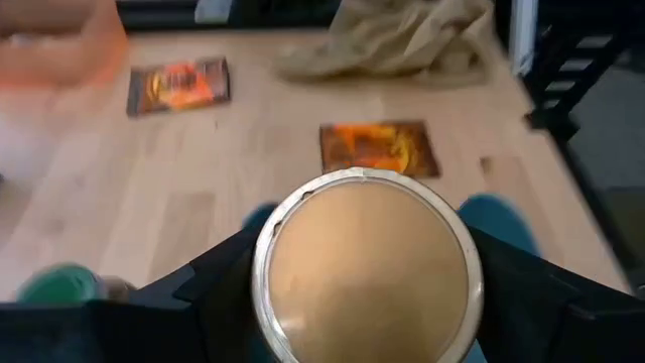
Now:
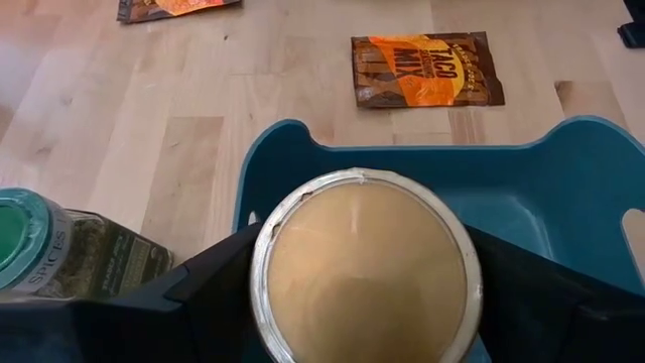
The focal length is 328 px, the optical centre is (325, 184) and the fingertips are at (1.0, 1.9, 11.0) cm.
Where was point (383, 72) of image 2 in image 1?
[345, 153]
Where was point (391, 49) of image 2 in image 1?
[351, 135]
